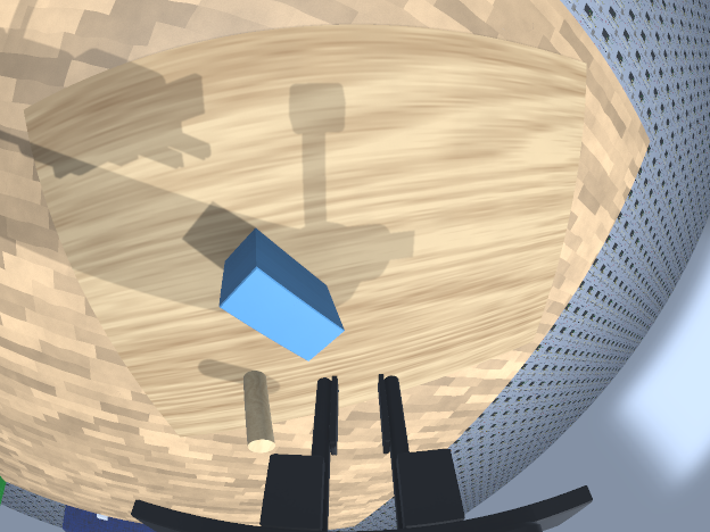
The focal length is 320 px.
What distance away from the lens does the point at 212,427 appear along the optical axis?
32.8 centimetres

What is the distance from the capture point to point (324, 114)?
0.676 feet

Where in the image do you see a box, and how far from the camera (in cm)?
(279, 297), 19.4 cm

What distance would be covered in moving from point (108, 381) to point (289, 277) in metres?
0.252

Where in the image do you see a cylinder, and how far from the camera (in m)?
[257, 413], 0.255 m

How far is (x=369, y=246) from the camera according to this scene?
0.268 metres

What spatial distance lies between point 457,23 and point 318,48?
0.378 ft

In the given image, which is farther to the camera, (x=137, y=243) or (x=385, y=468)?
(x=385, y=468)

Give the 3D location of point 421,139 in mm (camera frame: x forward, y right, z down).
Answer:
(234, 52, -99)

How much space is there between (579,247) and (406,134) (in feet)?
1.007

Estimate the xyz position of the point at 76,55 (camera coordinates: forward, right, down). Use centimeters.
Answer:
(12.7, -19.2, -14.6)

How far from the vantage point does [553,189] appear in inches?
11.74

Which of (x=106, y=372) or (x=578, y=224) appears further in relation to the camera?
(x=578, y=224)

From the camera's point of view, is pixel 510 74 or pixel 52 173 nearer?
pixel 52 173

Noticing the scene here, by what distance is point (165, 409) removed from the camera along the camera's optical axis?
295 millimetres

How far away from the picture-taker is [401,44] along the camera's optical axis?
0.634 feet

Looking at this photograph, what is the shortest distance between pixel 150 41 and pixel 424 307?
13.07 inches

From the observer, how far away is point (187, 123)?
0.181m

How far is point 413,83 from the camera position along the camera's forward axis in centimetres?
21.0
